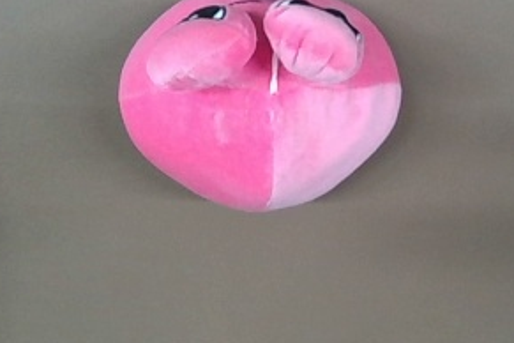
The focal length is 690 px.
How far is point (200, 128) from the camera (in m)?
0.402
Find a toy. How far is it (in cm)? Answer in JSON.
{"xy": [260, 89], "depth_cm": 38.7}
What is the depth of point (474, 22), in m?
0.525
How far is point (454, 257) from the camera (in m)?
0.566
